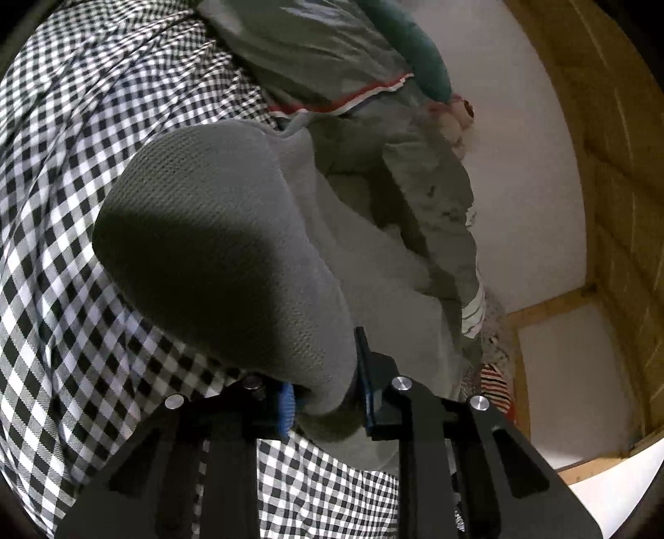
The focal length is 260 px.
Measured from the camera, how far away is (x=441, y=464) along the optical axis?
0.148ft

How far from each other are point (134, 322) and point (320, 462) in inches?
6.53

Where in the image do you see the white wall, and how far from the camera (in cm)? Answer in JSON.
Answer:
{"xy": [531, 187], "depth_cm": 81.7}

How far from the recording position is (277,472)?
12.9 cm

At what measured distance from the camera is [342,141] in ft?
0.77

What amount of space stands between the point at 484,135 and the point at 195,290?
1110 mm

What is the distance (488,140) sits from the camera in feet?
2.52

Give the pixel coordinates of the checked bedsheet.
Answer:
(62, 290)

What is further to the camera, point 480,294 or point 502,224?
point 502,224

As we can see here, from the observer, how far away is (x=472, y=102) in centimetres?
68.5

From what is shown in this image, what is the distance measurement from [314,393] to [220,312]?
0.155 feet

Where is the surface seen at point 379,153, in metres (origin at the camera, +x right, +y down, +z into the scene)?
(0.058, -0.143, 0.268)

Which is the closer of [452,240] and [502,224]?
[452,240]

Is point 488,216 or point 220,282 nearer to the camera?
point 220,282

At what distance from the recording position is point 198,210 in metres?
0.06

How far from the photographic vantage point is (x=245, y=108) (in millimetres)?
223

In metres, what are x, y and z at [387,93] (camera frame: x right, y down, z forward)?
(0.084, -0.265, 0.292)

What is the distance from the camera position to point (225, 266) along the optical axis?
0.06m

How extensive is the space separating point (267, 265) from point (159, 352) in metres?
0.09
